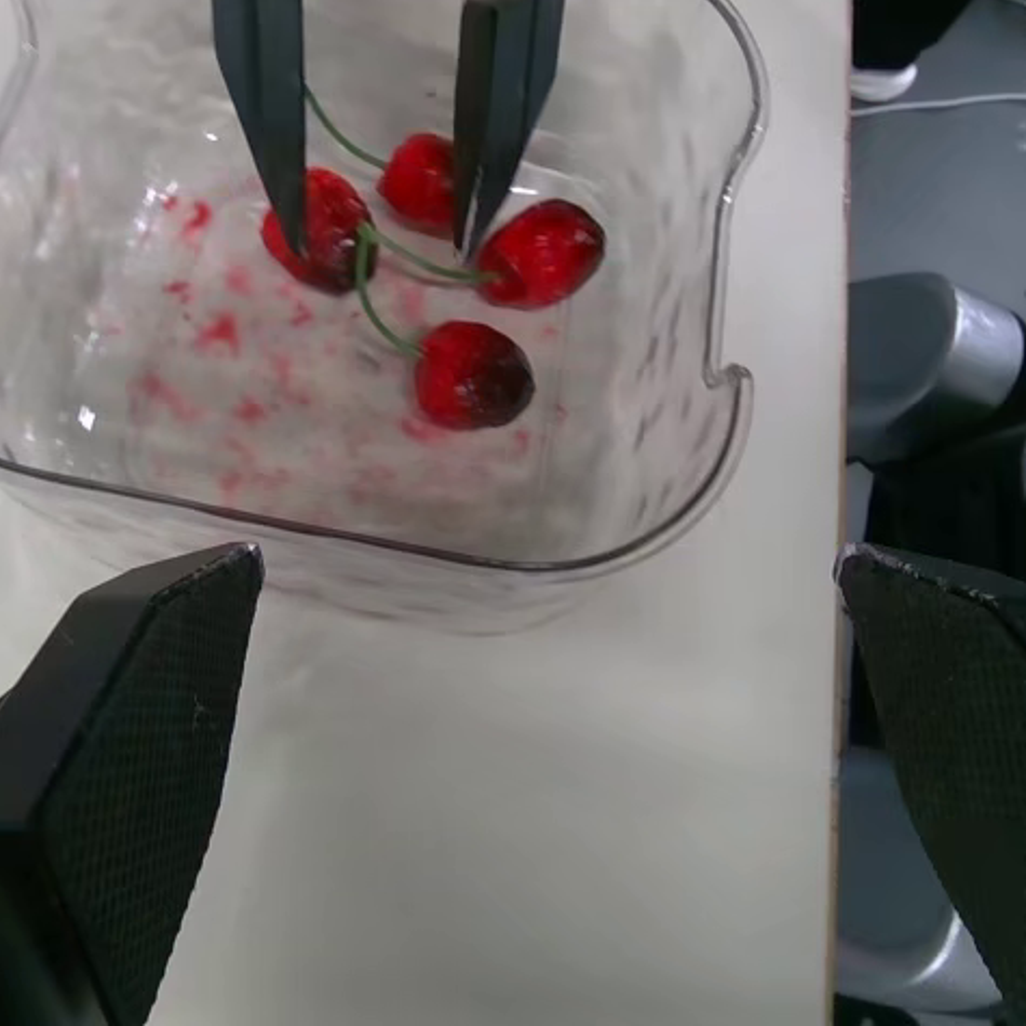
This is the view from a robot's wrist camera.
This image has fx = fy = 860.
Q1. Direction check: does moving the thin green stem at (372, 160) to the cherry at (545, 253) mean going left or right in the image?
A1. right

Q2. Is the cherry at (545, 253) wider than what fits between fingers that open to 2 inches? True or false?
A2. false

